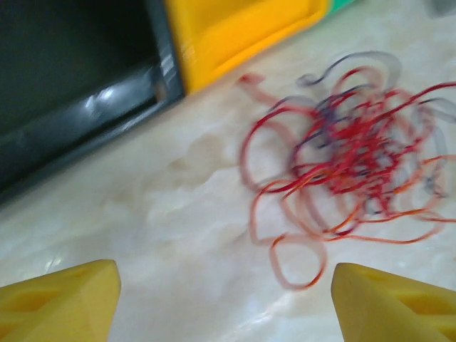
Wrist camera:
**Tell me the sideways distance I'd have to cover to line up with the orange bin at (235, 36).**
5 mm right.

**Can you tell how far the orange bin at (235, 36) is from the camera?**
153 mm.

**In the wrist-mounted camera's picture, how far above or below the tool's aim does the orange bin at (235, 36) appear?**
72 mm up.

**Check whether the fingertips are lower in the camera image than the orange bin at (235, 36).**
Yes.

